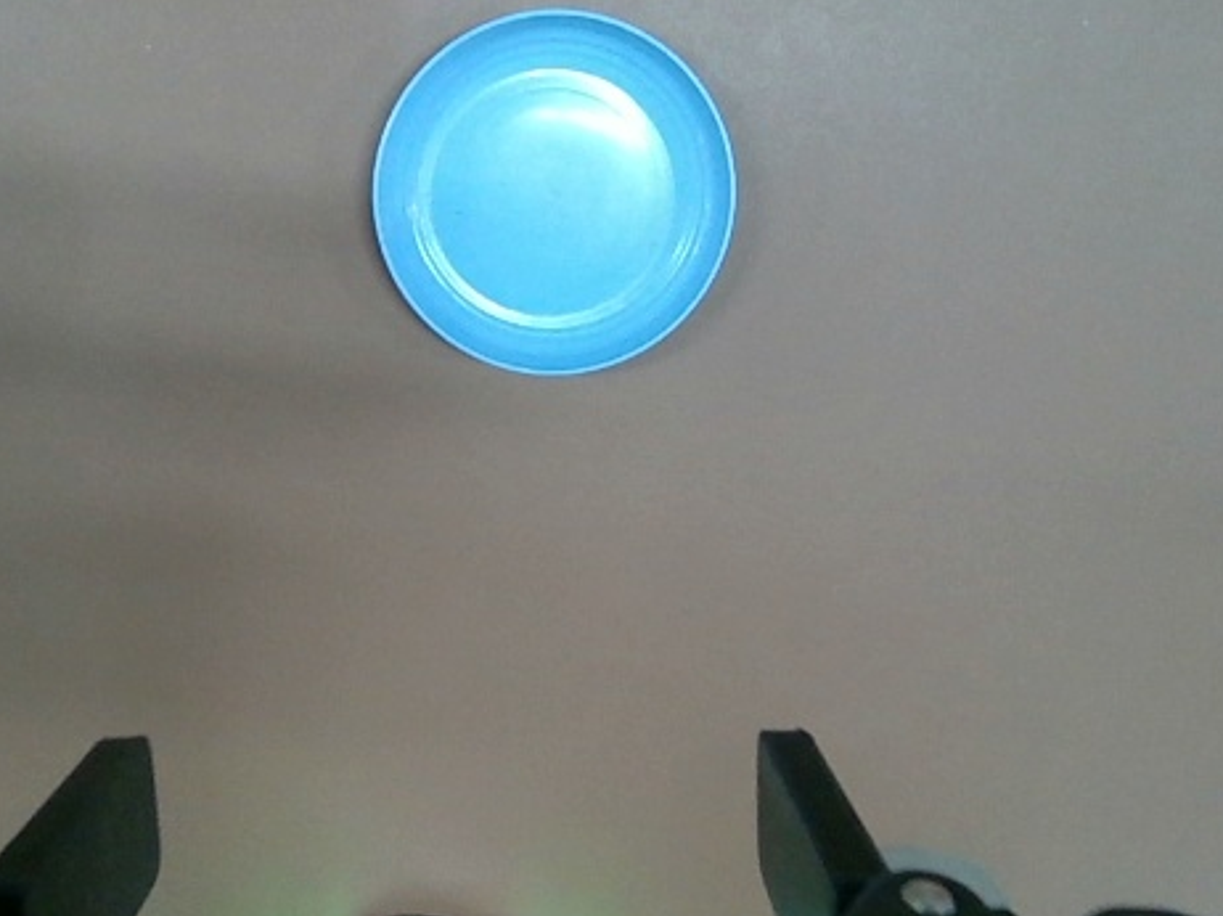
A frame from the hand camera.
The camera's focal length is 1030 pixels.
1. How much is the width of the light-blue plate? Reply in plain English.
The light-blue plate is approximately 19.6 cm in width.
